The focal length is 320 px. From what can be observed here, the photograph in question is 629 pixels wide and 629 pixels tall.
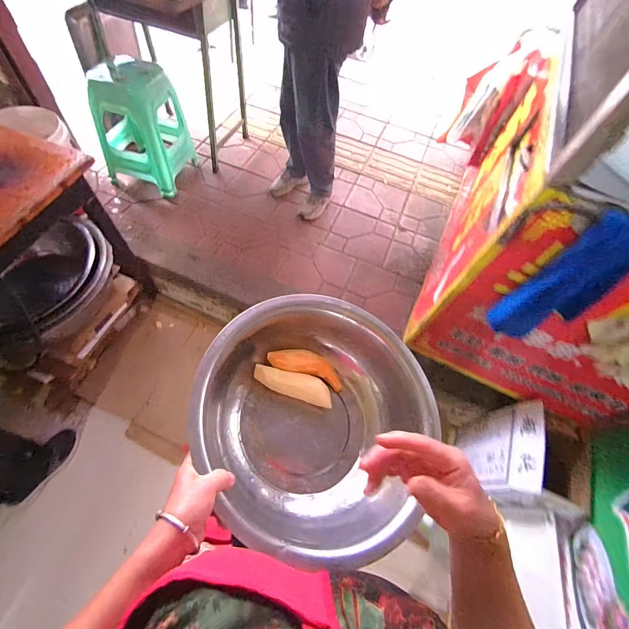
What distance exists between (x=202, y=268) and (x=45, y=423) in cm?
86.9

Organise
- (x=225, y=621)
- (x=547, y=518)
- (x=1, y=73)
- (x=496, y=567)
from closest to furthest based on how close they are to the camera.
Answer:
1. (x=225, y=621)
2. (x=496, y=567)
3. (x=547, y=518)
4. (x=1, y=73)

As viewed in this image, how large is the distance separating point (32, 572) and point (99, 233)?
116.0 cm

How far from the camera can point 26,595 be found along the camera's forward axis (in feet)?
3.265

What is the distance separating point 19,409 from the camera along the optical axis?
117.1 centimetres

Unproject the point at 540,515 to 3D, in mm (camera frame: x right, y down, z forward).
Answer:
(653, 583, 999)

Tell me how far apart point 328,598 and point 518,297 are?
746 millimetres

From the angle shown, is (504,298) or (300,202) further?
(300,202)

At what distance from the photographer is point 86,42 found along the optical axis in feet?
4.147

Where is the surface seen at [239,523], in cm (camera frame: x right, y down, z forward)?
(-9.3, 25.4, 39.5)

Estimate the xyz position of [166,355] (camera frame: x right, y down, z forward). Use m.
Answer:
(-0.656, 0.176, 1.385)

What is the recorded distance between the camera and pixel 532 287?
75.9 centimetres

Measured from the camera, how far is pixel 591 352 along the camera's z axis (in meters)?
0.801

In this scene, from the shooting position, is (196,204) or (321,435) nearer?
(321,435)

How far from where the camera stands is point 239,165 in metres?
1.700

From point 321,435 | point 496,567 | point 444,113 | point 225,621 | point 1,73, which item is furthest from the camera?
point 444,113

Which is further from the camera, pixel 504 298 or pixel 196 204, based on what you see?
pixel 196 204

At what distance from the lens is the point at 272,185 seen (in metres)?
1.619

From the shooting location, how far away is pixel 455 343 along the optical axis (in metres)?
1.054

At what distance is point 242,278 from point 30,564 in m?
1.220

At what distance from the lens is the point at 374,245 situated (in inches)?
61.89

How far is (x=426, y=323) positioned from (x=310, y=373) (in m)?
0.555

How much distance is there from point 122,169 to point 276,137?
33.97 inches
